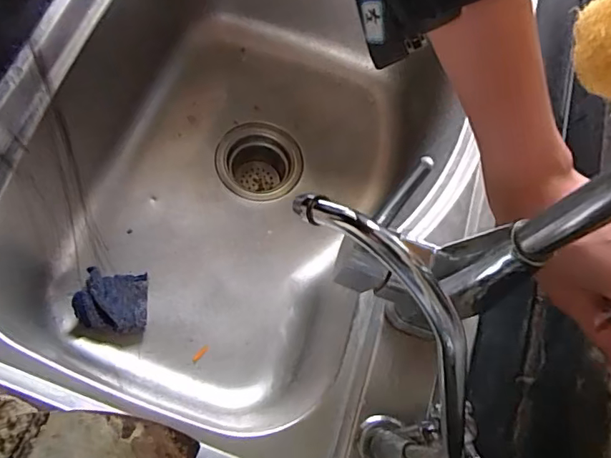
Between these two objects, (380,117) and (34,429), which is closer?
(34,429)

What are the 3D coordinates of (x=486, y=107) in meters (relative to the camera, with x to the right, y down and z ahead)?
(0.101, -0.070, 0.301)

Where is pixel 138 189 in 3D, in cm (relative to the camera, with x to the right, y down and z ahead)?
(-20.0, -4.7, 56.4)

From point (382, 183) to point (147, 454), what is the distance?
0.403m

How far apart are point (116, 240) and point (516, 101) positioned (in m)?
0.416

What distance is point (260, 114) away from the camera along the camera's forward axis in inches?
25.17

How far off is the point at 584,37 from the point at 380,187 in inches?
13.39

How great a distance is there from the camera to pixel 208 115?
0.624 m

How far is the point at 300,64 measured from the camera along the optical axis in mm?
671

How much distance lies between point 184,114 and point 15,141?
9.96 inches

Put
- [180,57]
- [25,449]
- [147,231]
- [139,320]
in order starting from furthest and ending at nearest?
[180,57], [147,231], [139,320], [25,449]

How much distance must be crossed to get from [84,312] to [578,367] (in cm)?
41.8

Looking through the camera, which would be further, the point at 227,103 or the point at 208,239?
the point at 227,103

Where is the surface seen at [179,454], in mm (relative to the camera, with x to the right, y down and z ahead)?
(-83, 147, 313)

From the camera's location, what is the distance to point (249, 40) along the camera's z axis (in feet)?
2.152

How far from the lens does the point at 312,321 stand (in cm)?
52.1

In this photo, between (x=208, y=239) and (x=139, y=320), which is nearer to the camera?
(x=139, y=320)

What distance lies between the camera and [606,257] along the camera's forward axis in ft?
0.937

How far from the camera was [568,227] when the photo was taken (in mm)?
230

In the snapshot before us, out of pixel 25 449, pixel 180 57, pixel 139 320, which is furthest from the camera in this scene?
pixel 180 57

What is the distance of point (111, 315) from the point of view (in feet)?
1.599

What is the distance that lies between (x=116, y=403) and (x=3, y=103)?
0.261 meters

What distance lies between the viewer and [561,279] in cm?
30.5
